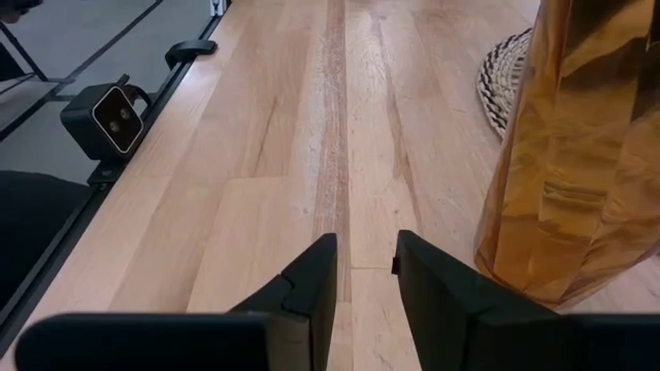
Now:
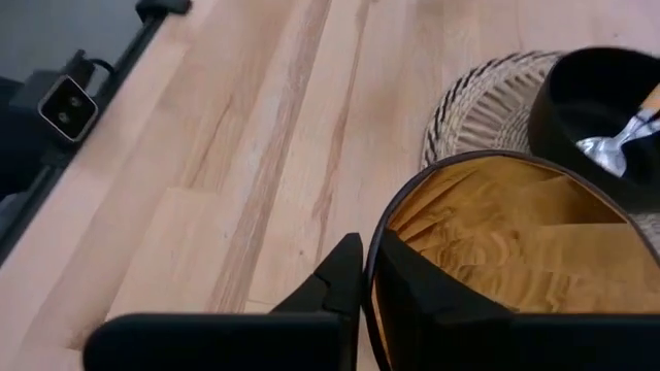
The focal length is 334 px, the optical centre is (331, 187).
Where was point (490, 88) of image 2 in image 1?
[520, 54]
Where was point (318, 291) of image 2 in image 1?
on the gripper
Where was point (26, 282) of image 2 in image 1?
[82, 296]
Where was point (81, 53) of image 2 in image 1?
[126, 77]
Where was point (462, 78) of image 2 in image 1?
[491, 52]
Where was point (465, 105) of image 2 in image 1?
[505, 69]
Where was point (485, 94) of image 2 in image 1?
[518, 59]
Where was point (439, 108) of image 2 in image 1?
[482, 74]
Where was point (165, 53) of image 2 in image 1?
[201, 80]
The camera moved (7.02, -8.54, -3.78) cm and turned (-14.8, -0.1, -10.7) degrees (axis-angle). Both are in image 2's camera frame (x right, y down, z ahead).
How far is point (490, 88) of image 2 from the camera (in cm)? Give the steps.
Match in image 1: (520, 54)
Lens distortion: small
With the camera's turn undone = (520, 54) rotated by (14.8, 0.1, 10.7) degrees = (580, -14)
Parallax in y = -14 - 88 = -102 px
Pixels from centre = -14 - 187 = -201 px
Depth = (focal length * move down - pixels from centre * move ahead) / parallax = (334 * (-8.54) - (-201) * (-3.78)) / (-102) = (-2852.36 - 759.78) / (-102) = -3612.14 / (-102) = 35.4 cm
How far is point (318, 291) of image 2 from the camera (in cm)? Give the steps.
Match in image 1: it moves with the camera, so can't triangulate
Estimated depth ≈ 6.6 cm
